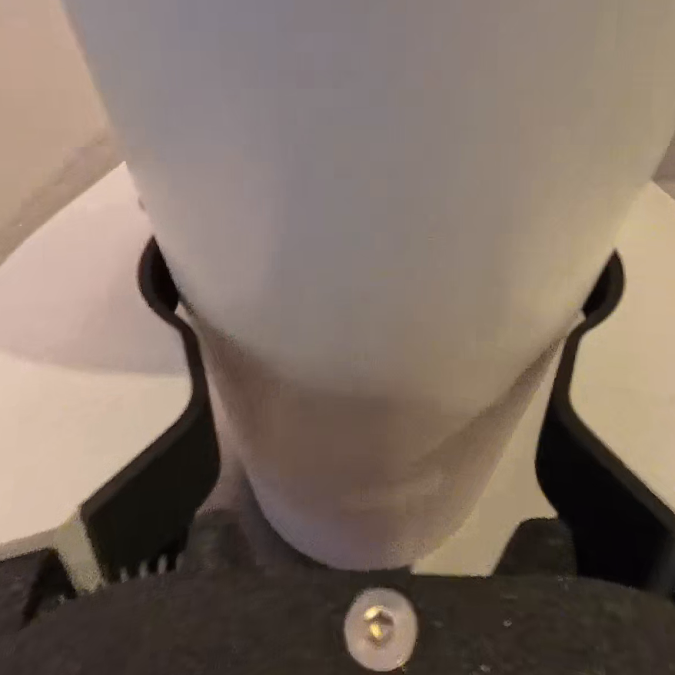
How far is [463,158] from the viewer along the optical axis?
5.2 cm

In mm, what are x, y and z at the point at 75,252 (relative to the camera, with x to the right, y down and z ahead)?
(-39, -14, 98)

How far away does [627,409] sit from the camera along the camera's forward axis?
7.4 cm

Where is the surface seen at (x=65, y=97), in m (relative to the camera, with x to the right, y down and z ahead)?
(-0.098, -0.088, 0.219)

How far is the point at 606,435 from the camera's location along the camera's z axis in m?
0.072

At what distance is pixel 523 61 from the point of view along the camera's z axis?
43mm

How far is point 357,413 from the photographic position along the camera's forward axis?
99mm

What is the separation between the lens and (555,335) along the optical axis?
0.091 meters

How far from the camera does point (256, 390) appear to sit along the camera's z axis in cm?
10.4

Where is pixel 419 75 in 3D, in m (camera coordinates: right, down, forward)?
(0.006, -0.020, 0.044)

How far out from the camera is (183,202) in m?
0.067

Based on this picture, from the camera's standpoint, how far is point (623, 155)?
5.7 cm
